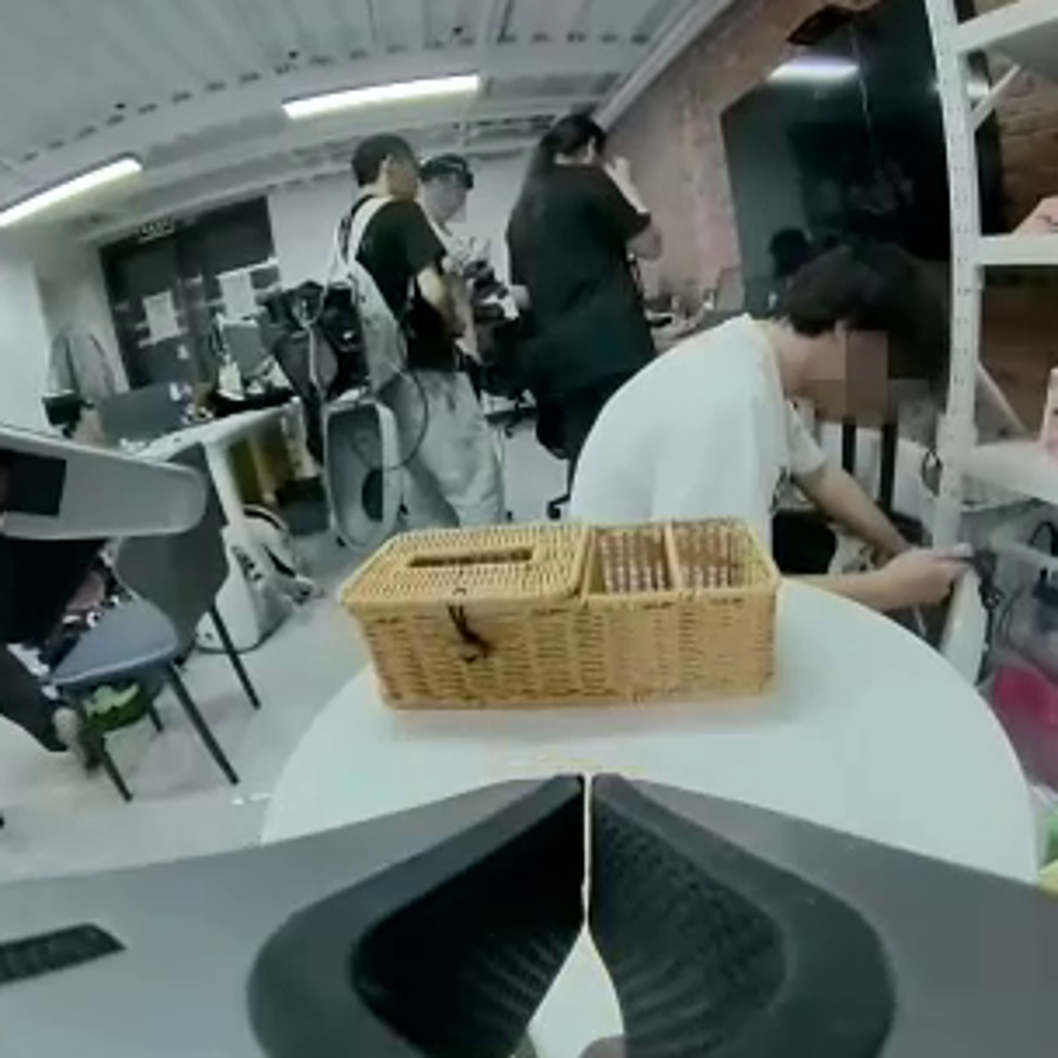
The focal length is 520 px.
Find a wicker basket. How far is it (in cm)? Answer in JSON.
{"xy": [509, 614], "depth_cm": 34.6}
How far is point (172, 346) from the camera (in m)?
4.503
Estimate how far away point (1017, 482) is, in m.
0.862
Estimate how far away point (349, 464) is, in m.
1.581
